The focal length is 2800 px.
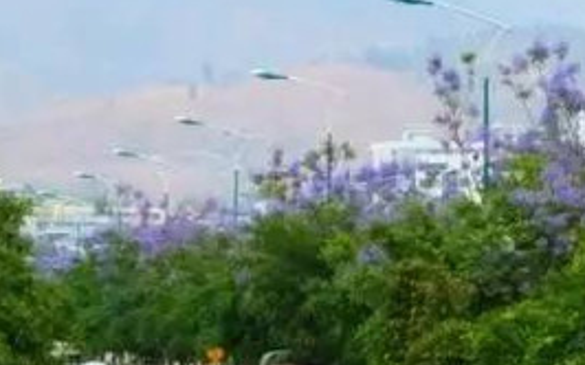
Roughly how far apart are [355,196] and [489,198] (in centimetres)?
2873

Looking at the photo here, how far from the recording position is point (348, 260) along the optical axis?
193ft

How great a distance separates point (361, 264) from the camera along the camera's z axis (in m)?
51.3

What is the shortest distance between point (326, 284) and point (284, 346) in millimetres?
6720

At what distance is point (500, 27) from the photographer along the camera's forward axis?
1716 inches

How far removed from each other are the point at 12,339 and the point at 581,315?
25.2m

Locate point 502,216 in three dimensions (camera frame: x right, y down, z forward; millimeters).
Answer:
(2748, 447, 36678)

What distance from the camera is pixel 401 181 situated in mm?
69793

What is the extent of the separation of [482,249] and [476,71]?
14.5m

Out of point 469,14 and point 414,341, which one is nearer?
point 414,341

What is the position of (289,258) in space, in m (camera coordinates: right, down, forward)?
(-0.08, 1.89, 69.63)

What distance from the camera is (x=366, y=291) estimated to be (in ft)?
132

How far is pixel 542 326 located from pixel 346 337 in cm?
3844

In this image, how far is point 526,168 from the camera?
39.3m

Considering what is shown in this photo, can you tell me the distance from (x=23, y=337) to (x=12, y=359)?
3.35 meters

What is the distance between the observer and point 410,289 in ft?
103

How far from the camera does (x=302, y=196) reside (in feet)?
243

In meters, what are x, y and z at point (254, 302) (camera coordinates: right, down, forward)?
(-0.98, 3.07, 71.52)

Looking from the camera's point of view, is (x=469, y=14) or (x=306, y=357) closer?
(x=469, y=14)

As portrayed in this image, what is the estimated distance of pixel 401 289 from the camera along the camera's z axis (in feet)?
103

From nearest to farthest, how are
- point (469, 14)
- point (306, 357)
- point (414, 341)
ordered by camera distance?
1. point (414, 341)
2. point (469, 14)
3. point (306, 357)

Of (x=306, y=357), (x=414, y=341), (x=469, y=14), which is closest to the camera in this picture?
(x=414, y=341)
